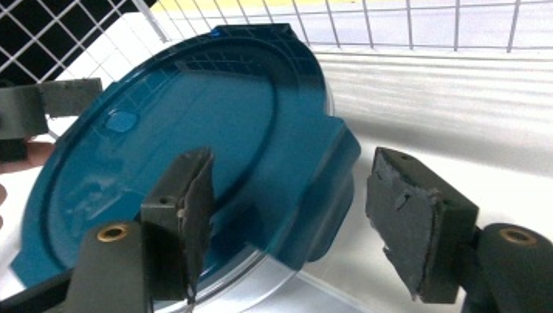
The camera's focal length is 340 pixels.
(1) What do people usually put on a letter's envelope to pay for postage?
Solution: A stamp
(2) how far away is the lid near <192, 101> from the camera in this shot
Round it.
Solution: 0.17 meters
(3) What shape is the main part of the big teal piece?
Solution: It is roughly round, with a straight-edged flap sticking out at one side.
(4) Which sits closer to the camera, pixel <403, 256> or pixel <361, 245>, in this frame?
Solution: Pixel <403, 256>
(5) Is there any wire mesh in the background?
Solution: Yes, there is a wire mesh along the top of the view.
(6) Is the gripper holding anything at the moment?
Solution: It doesn't look like it is gripping anything firmly; its open jaws are right by the teal lid-like piece.
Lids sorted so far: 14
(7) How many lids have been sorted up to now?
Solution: So far, 14 lids have been sorted.
